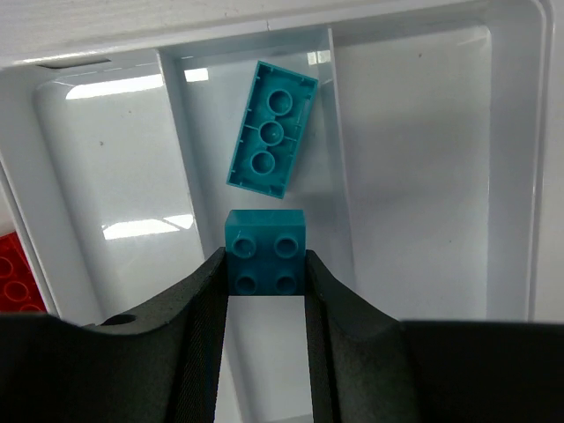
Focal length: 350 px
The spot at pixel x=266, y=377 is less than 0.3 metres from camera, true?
yes
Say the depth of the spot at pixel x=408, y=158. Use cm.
about 21.0 centimetres
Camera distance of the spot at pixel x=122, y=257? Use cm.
about 21.2 centimetres
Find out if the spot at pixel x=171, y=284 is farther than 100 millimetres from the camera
yes
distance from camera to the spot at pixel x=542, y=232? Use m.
about 0.233 metres
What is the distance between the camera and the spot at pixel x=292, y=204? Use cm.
about 21.0 centimetres
